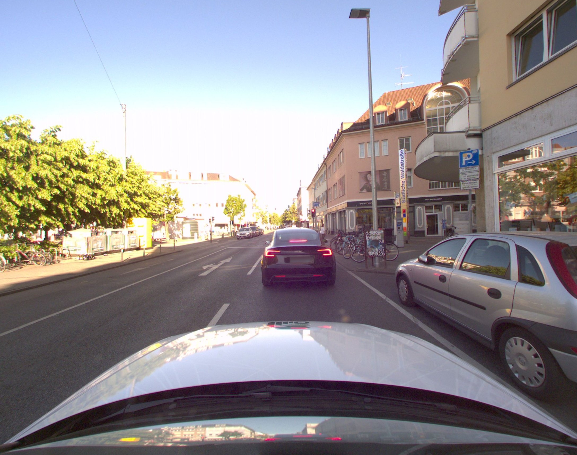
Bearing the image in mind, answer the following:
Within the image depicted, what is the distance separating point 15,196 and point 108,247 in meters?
5.11

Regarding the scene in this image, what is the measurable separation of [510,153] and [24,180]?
63.1ft

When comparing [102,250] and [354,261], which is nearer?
[354,261]

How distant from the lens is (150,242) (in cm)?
2009

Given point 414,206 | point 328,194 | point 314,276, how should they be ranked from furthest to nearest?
point 328,194, point 414,206, point 314,276

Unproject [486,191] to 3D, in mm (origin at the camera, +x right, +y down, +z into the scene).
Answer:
(6514, -1173, 8552)

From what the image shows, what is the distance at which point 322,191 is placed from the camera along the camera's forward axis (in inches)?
1765

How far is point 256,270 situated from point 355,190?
20681mm

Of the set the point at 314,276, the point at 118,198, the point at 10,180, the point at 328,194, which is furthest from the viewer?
the point at 328,194

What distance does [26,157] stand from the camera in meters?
12.3

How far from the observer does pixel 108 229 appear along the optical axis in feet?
52.5

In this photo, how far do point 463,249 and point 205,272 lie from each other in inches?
295

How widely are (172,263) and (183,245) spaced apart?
45.1 ft

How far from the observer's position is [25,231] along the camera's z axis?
11.9 metres

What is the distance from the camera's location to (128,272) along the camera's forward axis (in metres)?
9.74

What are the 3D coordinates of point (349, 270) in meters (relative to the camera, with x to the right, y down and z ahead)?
(1.95, 1.37, 8.32)

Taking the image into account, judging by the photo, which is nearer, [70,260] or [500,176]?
[500,176]

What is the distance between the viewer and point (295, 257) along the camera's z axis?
5836 millimetres

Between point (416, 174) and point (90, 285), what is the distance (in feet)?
44.1

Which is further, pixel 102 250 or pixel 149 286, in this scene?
pixel 102 250

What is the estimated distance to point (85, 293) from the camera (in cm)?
651

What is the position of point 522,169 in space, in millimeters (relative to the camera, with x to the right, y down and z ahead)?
(7436, -1843, 8274)

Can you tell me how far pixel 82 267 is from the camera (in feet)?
36.8
